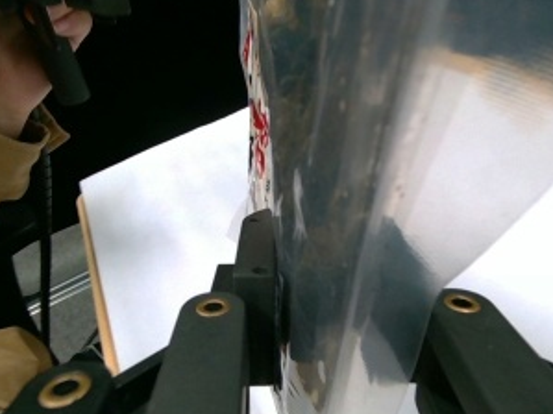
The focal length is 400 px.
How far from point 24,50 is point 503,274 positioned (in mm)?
381

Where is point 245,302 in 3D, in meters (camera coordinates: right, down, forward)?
(-0.006, 0.019, 0.079)

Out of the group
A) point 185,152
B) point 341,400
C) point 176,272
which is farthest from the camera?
point 185,152

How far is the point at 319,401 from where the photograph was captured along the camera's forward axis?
3.09 inches

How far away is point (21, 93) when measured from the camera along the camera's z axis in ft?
0.97

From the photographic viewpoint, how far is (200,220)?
1.383 ft

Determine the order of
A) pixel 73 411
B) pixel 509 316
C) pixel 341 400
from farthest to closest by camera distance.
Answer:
pixel 509 316
pixel 341 400
pixel 73 411

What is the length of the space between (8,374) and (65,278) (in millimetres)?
1254

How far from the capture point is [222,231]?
40.1cm

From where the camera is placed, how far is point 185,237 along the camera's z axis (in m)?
0.41

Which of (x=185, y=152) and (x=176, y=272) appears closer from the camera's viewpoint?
(x=176, y=272)

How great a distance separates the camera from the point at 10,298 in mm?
531

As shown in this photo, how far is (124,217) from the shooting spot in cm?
45.6

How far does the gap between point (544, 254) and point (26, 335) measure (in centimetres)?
45.6

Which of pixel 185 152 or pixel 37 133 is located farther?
pixel 185 152

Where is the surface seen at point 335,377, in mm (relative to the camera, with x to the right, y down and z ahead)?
(11, 32, 74)

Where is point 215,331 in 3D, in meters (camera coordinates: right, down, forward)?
(-0.010, 0.021, 0.066)

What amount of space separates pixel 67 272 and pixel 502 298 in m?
1.50

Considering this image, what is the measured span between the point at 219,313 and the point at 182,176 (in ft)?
1.43

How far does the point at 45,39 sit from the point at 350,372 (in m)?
0.29

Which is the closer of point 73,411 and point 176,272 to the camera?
point 73,411

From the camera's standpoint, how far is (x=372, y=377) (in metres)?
0.08

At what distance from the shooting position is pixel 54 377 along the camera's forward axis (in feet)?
0.21
